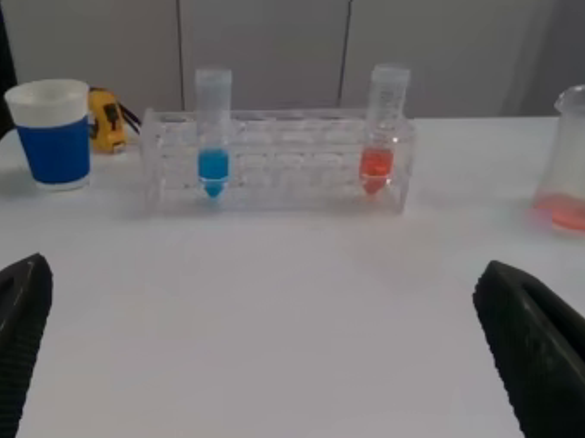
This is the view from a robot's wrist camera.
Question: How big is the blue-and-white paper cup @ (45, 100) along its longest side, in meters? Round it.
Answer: Somewhere around 0.11 m.

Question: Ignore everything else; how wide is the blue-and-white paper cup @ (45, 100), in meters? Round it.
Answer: Maybe 0.06 m.

